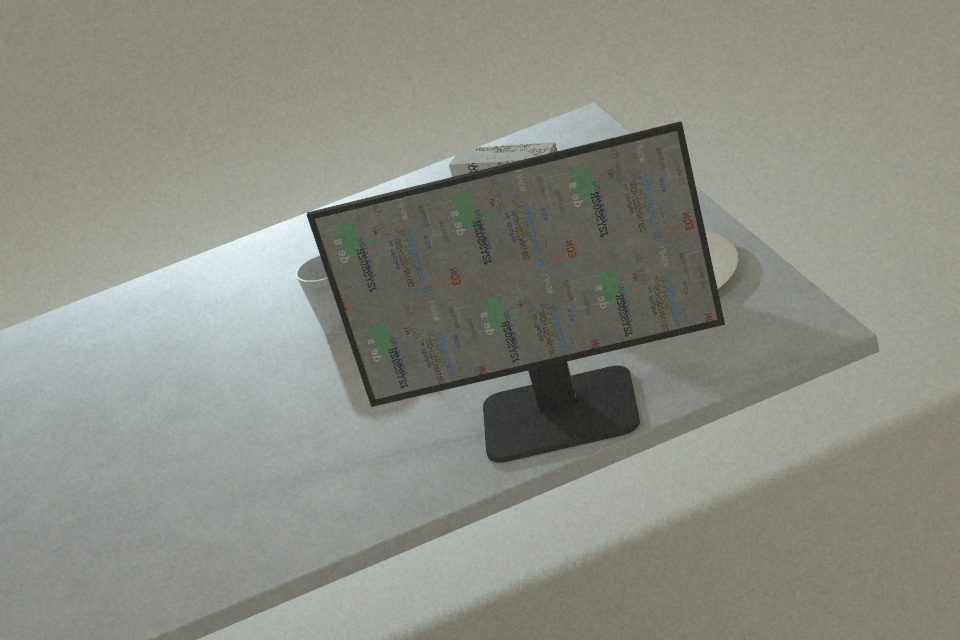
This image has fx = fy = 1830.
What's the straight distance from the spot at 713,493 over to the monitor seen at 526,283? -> Roughly 1.05 m.
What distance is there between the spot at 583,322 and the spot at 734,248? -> Roughly 0.43 m.
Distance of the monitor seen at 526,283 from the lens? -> Roughly 2.50 m.
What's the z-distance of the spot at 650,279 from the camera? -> Roughly 2.50 m.
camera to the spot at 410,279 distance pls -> Roughly 2.49 m.
